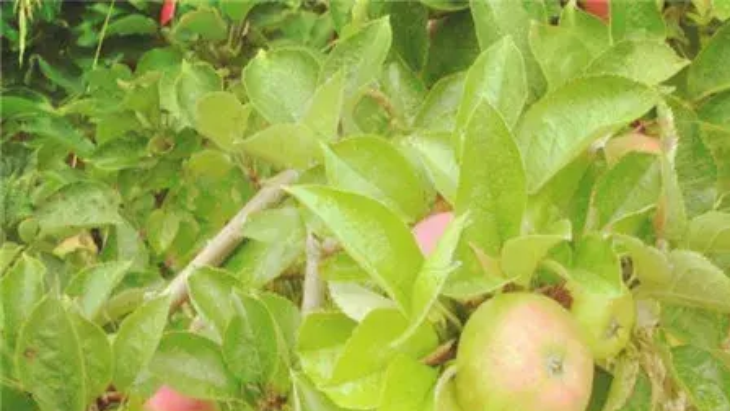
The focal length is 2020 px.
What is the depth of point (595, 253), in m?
0.90
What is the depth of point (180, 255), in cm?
141.6
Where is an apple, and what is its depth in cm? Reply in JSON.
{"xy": [523, 372], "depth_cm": 87.8}
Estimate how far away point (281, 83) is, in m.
1.10
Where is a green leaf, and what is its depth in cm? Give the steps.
Pixel: (489, 186)
Edges: (481, 273), (492, 108)
Size in the image = sqrt((492 - 481)**2 + (273 - 108)**2) = 165 px
Physical size ~ 7.4 cm
Distance from the camera = focal length * physical size / size in the image = 2020 * 7.4 / 165 = 90.6 cm
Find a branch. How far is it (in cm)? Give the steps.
Pixel: (228, 235)
Edges: (171, 309), (292, 170)
Size in the image = sqrt((292 - 171)**2 + (309 - 170)**2) = 184 px
Physical size ~ 10.4 cm
Distance from the camera = focal length * physical size / size in the image = 2020 * 10.4 / 184 = 114.2 cm
